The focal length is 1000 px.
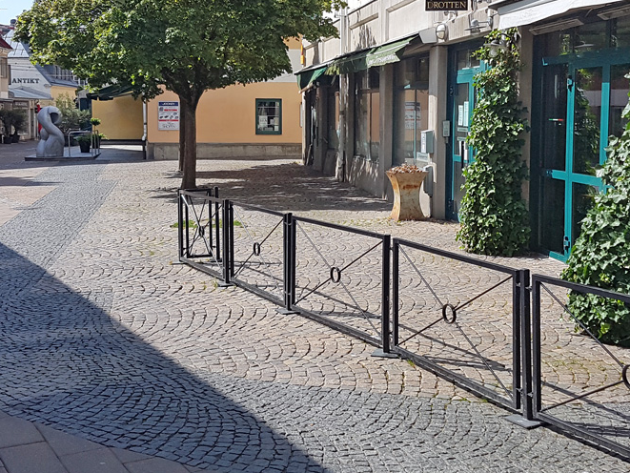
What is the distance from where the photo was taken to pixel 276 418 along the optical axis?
19.1ft

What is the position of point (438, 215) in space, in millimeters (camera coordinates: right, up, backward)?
(1908, 330, -15426)

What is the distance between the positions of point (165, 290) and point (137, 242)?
368 cm

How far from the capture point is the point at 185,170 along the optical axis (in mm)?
22188

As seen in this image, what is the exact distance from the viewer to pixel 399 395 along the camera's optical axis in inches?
248

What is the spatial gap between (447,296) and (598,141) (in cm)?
431

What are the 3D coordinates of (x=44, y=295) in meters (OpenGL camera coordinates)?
(-2.61, -0.57, -9.76)

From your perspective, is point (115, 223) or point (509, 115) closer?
point (509, 115)

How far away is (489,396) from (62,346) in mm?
3365

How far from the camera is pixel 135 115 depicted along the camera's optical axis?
6358cm

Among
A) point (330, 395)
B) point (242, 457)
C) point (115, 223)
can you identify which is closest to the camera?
point (242, 457)

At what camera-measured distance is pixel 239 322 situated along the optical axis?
8456 mm

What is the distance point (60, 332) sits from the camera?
8.11 metres

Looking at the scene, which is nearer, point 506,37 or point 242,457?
point 242,457

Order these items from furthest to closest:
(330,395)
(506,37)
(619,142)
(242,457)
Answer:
(506,37), (619,142), (330,395), (242,457)

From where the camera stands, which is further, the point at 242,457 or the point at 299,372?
the point at 299,372

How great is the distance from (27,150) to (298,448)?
149 ft

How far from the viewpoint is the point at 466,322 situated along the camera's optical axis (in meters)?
6.80

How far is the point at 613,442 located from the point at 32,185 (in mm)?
21602

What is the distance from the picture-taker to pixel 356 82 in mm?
22963

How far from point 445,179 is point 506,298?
9.30 metres

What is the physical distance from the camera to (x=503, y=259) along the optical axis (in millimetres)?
11370

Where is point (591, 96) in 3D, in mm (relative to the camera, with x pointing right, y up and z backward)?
(2847, 1438, -10283)
